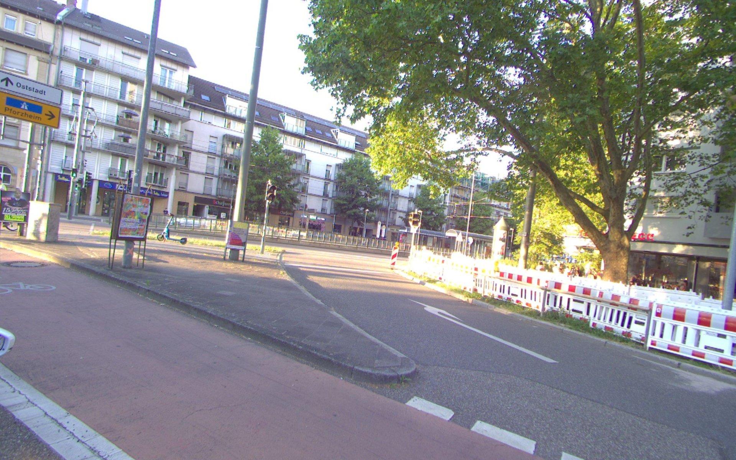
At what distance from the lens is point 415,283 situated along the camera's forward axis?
50.8ft

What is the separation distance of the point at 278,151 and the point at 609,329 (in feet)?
157

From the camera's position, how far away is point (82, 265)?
305 inches

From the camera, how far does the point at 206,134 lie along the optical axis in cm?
5136

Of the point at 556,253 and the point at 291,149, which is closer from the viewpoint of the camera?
the point at 556,253

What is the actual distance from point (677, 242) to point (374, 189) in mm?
42577

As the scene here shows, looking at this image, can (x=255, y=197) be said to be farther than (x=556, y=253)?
Yes

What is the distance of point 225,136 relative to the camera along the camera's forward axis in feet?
170

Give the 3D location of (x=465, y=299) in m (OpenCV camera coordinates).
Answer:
(3.16, 1.86, 12.45)

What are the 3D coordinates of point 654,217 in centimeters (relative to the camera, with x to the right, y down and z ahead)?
(1839, -144, 2438)

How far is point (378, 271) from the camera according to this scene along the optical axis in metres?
18.2

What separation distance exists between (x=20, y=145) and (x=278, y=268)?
41.8m

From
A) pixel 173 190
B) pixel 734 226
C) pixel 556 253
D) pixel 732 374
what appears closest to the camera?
pixel 732 374

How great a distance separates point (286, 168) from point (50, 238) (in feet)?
137

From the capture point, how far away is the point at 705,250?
2086cm

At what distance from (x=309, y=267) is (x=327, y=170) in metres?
49.3

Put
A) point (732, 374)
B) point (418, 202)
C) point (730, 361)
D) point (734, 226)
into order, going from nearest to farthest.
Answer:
1. point (730, 361)
2. point (732, 374)
3. point (734, 226)
4. point (418, 202)

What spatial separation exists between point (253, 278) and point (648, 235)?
2413cm

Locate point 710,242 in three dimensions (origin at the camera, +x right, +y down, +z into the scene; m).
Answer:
(19.93, 0.15, 22.10)

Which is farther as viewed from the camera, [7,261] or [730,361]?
[7,261]

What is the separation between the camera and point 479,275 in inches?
529

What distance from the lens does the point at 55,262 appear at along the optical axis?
26.8 ft

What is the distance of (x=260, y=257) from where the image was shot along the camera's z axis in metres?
16.2
